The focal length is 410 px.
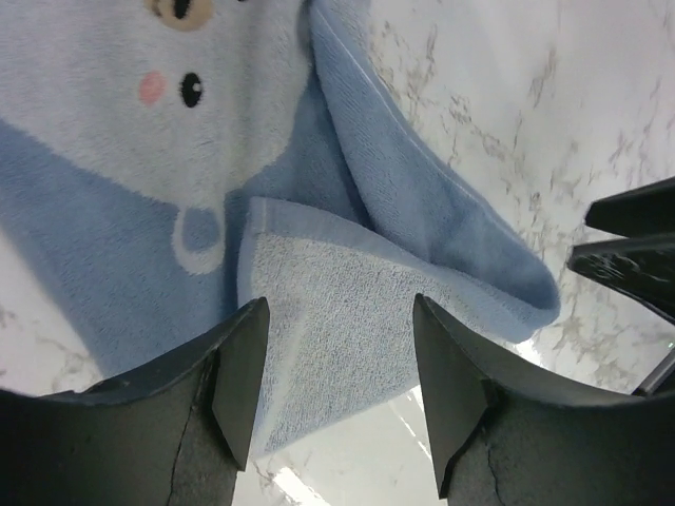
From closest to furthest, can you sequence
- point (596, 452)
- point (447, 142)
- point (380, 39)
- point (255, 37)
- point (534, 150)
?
1. point (596, 452)
2. point (255, 37)
3. point (380, 39)
4. point (447, 142)
5. point (534, 150)

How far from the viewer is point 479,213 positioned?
0.259 meters

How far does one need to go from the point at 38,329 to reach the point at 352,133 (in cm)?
17.0

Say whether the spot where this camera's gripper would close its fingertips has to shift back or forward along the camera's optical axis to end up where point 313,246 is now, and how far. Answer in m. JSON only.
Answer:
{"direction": "forward", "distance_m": 0.067}

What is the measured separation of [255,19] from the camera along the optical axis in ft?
0.622

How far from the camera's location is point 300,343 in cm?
23.0

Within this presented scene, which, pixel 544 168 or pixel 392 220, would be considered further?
pixel 544 168

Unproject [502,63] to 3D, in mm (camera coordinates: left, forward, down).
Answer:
(-96, 248, -115)

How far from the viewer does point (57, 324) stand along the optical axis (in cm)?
18.2

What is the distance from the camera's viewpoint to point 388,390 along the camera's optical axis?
0.813 feet

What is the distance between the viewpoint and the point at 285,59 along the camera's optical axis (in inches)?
7.80

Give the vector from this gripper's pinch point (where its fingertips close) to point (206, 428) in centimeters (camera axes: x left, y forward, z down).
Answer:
(2.7, -6.5, 1.7)

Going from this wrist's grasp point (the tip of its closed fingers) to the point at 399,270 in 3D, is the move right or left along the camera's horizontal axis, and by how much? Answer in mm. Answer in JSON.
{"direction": "right", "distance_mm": 33}

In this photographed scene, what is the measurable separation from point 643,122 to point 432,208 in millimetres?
200

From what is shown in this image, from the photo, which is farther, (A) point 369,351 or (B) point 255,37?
(A) point 369,351

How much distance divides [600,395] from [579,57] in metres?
0.280

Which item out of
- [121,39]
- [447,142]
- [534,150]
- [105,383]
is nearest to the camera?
[105,383]

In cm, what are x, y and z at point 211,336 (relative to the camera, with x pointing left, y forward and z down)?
(3.4, 10.6, 2.1)

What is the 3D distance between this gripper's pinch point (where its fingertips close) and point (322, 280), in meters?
0.080

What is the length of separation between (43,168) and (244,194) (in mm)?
83

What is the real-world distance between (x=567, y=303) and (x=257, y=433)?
0.243 meters

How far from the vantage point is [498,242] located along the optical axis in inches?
10.62

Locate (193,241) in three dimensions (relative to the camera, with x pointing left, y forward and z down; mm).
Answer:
(72, 198, -6)

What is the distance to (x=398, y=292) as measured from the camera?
239 millimetres

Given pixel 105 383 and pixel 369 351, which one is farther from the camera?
pixel 369 351

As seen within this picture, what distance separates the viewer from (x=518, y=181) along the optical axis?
271mm

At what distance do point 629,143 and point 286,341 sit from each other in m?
0.289
